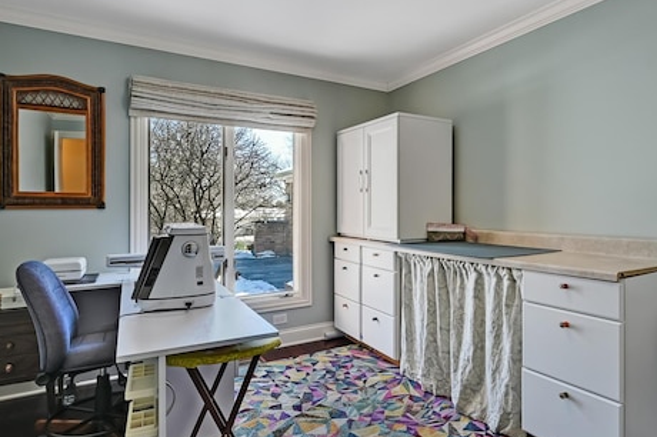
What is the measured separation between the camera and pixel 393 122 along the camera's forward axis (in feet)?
11.1

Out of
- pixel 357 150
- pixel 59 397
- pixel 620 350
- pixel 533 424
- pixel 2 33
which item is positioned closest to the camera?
pixel 620 350

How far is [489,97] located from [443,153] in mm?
547

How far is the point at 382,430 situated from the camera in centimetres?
231

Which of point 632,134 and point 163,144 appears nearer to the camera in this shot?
point 632,134

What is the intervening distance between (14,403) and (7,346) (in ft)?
2.18

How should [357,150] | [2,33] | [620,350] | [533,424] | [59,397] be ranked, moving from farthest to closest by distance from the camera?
1. [357,150]
2. [2,33]
3. [59,397]
4. [533,424]
5. [620,350]

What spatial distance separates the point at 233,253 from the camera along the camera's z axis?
12.4 ft

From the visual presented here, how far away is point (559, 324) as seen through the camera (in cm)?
196

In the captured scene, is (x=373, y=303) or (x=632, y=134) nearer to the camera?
(x=632, y=134)

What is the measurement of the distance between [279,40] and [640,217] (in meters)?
2.78

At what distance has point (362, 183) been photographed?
3.77m

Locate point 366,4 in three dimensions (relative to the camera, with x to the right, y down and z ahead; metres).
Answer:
(0.26, -1.37, 2.85)

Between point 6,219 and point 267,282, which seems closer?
point 6,219

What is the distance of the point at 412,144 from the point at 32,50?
274 cm

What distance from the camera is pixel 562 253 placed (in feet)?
8.19

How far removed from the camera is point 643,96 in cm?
229

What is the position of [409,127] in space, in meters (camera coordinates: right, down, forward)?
(0.65, -0.71, 3.38)

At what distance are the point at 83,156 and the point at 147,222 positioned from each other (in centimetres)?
62

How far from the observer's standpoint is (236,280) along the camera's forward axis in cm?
383

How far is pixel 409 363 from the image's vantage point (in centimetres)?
305

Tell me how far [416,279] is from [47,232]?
8.57ft

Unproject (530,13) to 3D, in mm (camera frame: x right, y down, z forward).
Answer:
(1363, -1366, 2874)
